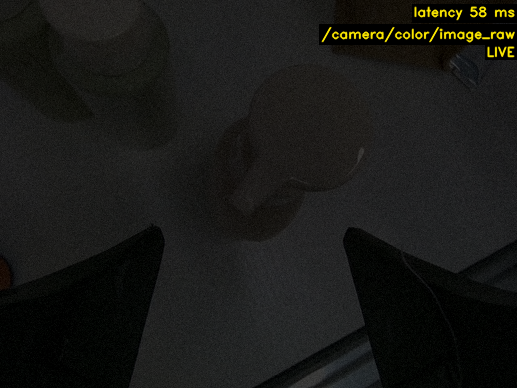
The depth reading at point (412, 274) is 9.0 centimetres.
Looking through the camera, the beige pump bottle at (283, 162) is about 11.0 centimetres away.
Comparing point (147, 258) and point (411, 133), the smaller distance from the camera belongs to point (147, 258).
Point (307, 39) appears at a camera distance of 35.1 centimetres.
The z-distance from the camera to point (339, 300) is 31.5 centimetres.
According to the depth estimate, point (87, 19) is 15.1 centimetres from the camera.
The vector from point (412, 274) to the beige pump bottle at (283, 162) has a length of 5.3 centimetres.
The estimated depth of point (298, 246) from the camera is 31.4 centimetres.
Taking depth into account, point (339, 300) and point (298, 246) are 6.7 centimetres apart.
